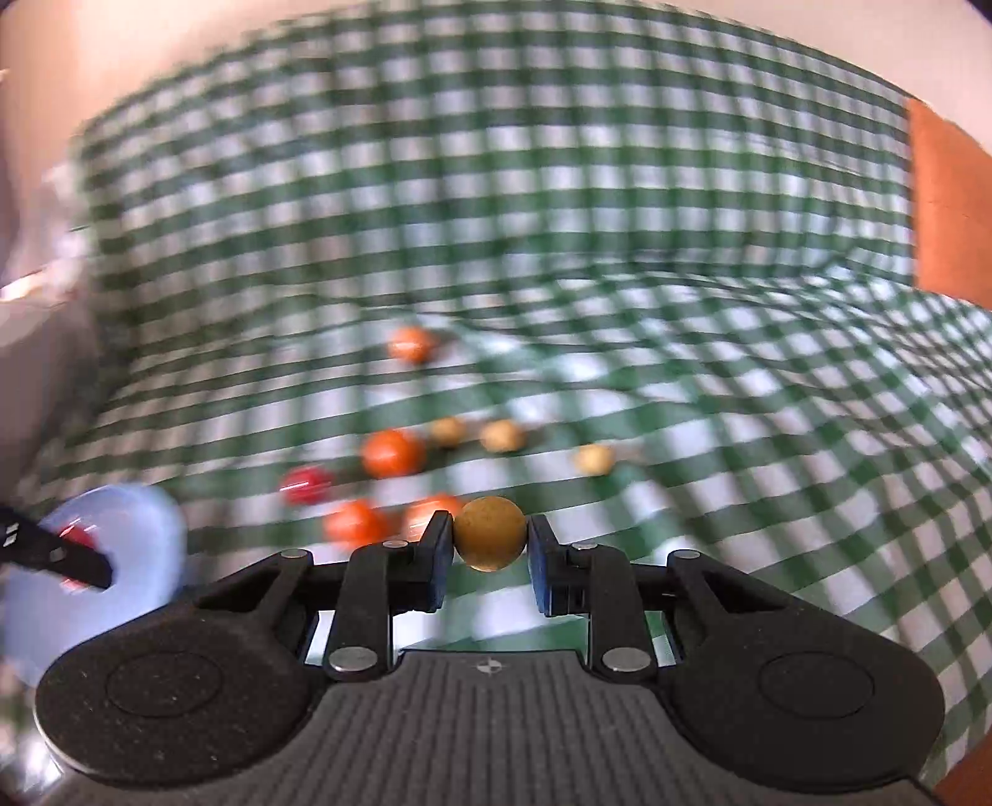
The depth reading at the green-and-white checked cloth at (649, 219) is 21.3 inches.
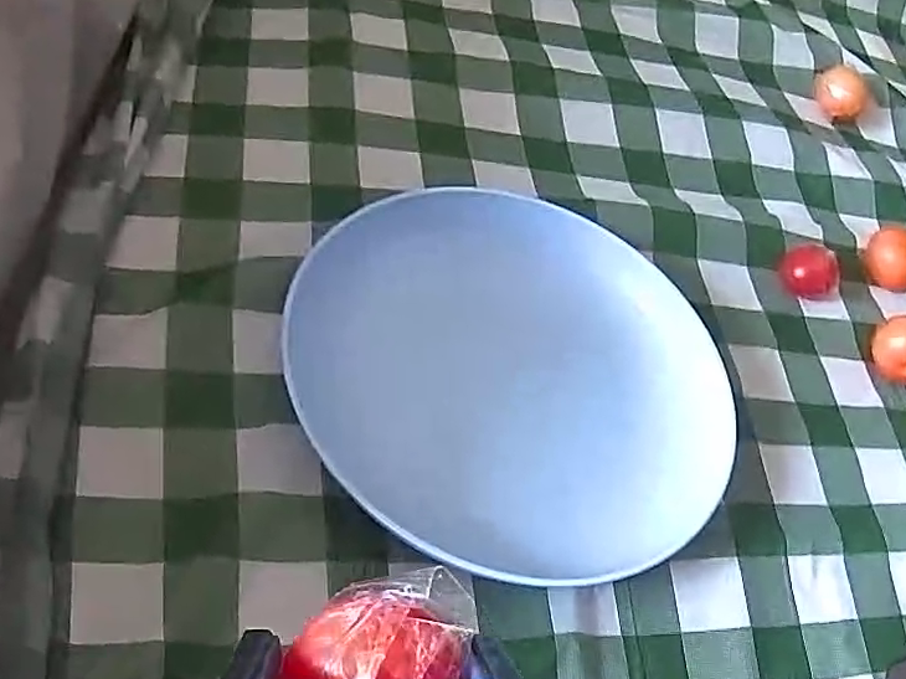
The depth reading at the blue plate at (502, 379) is 15.2 inches.
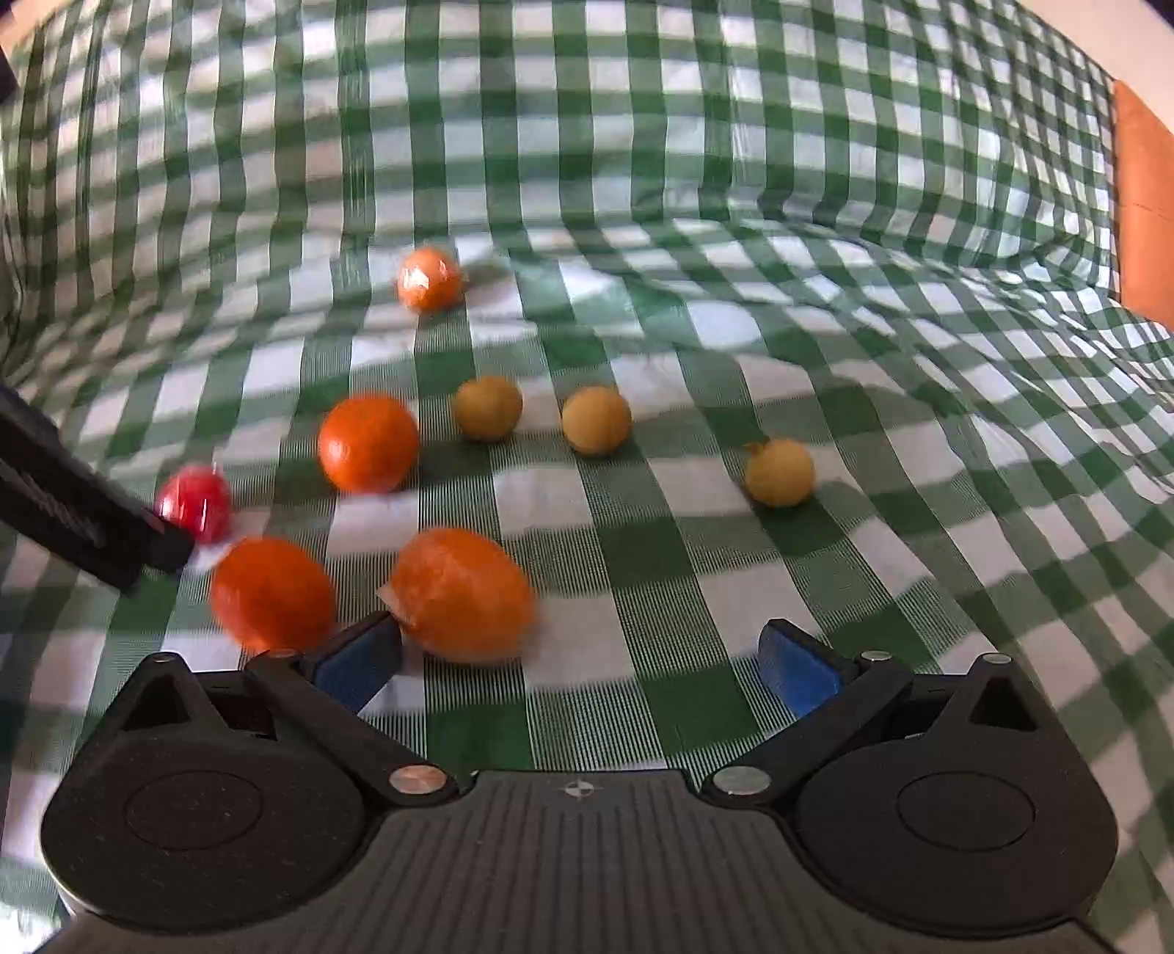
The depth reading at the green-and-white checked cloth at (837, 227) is 17.1 inches.
